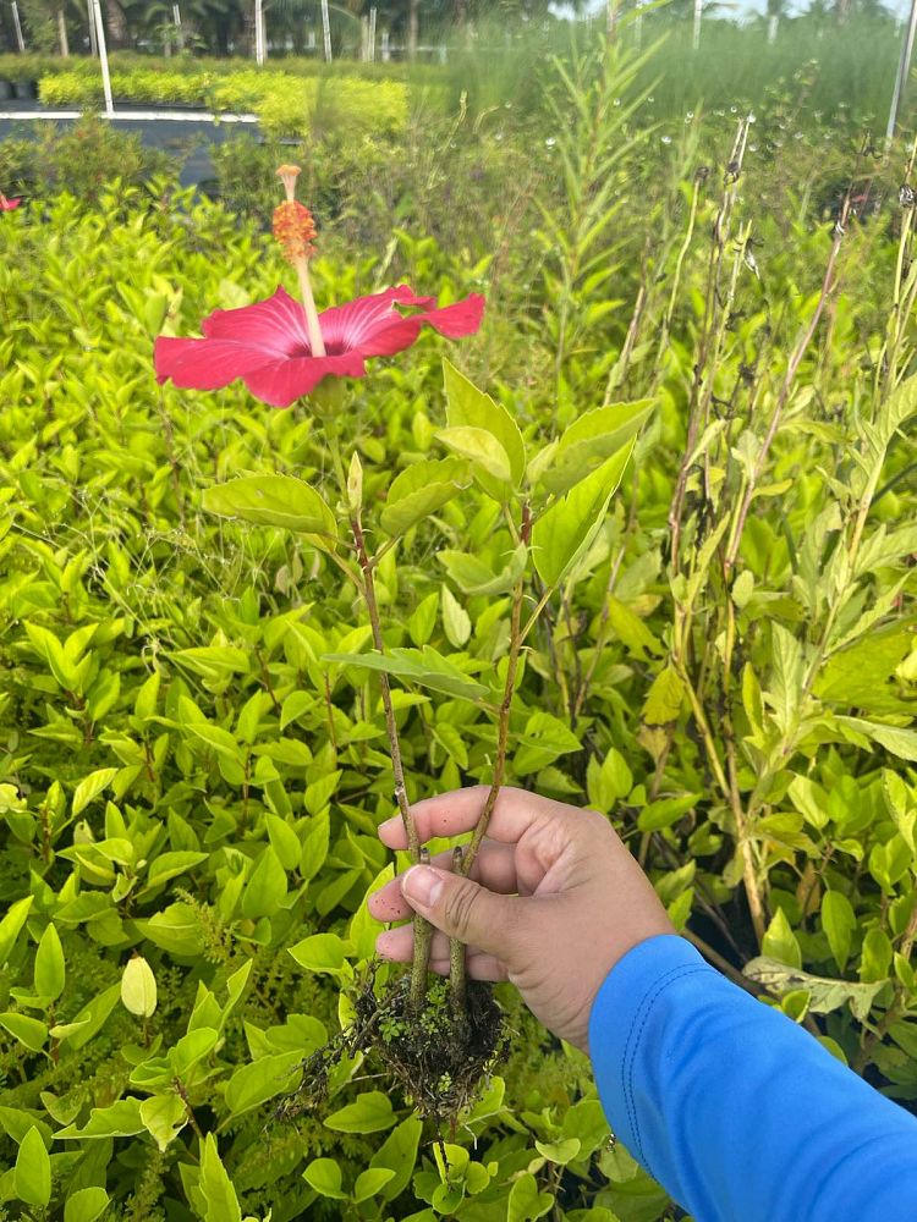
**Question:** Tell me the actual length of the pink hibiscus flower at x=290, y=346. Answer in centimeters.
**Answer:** approximately 13.5 cm

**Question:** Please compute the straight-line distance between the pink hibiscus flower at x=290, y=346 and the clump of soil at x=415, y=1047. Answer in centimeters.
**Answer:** approximately 28.6 cm

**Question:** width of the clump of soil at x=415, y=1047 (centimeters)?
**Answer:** approximately 8.2 cm

